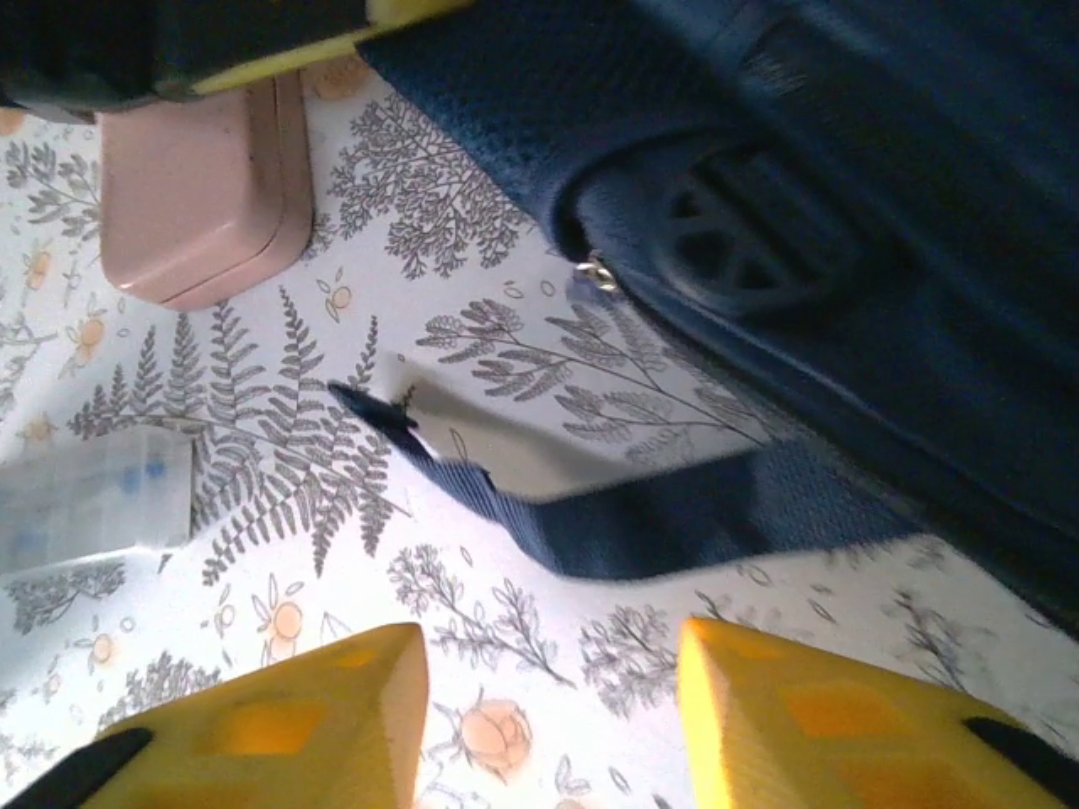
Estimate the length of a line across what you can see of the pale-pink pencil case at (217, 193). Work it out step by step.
Real size ~ 7.5 cm
Edges: (100, 207), (313, 183)
Size in pixels = sqrt((313 - 100)**2 + (207 - 183)**2) = 214 px
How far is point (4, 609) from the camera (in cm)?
24.4
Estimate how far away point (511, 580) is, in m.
0.166
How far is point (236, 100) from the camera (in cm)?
20.8
